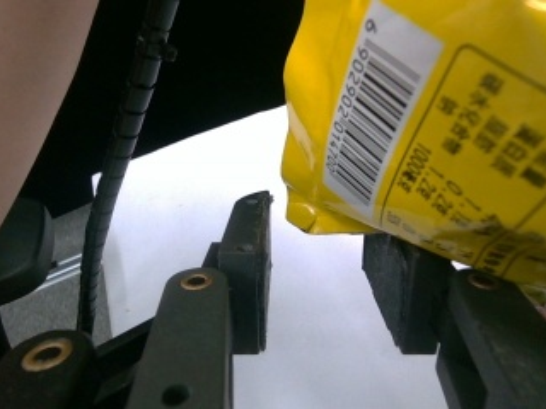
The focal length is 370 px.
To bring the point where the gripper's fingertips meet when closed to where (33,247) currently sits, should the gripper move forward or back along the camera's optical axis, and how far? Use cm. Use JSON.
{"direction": "forward", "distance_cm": 12.4}

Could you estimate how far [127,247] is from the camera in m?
0.29

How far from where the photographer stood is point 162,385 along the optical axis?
50mm

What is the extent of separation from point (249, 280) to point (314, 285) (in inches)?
6.63

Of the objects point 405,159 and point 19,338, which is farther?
point 19,338

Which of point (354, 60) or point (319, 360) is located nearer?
point (354, 60)

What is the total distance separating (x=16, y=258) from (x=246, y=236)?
0.21 meters

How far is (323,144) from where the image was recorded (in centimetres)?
7.3

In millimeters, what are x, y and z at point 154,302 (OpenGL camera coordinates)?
(-79, -66, -252)

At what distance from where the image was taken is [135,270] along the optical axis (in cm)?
27.4

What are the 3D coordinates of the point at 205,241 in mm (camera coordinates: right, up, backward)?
(-50, -28, -282)

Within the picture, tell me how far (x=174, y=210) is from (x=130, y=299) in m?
0.08

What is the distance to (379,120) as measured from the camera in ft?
0.20

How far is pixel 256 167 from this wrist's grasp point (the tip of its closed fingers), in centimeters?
22.3

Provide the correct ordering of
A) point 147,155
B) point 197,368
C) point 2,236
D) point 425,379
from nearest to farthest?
point 197,368 → point 425,379 → point 2,236 → point 147,155

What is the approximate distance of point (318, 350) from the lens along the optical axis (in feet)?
0.69

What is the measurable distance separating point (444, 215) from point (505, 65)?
0.081 ft

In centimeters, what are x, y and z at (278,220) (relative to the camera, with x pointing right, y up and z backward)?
(0.5, -1.2, -28.3)

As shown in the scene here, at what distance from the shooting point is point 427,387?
7.34 inches

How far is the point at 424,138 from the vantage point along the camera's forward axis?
5.6cm

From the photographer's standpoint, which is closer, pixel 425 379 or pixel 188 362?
pixel 188 362

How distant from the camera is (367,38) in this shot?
5.6 centimetres

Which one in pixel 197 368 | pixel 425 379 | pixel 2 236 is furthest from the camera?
pixel 2 236

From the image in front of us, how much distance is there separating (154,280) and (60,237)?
113.4 cm

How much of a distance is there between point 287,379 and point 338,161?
168 millimetres

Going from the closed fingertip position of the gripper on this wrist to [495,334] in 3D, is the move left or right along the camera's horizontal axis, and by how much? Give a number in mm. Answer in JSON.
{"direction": "right", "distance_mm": 21}

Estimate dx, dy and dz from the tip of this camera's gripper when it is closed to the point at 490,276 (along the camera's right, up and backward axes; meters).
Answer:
(0.028, -0.008, 0.042)
